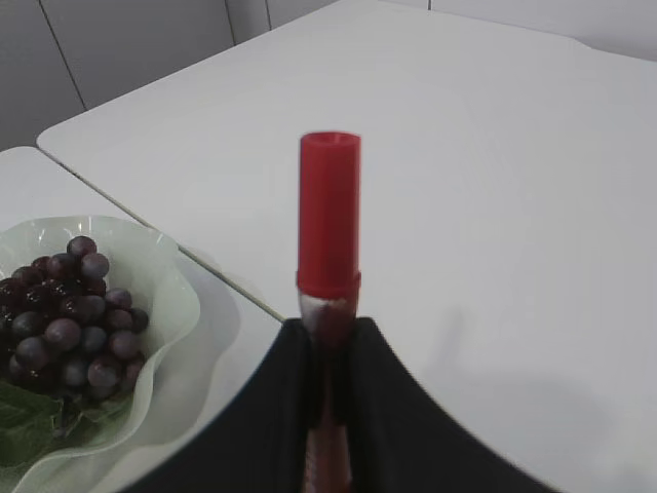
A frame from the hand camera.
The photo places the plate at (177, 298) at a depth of 33 centimeters.
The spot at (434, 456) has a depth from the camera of 7 centimeters.
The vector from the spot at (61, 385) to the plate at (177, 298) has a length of 8 centimeters.
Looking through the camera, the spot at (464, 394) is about 31 centimeters away.
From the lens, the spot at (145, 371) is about 28 centimeters away.
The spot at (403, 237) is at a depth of 42 centimeters.
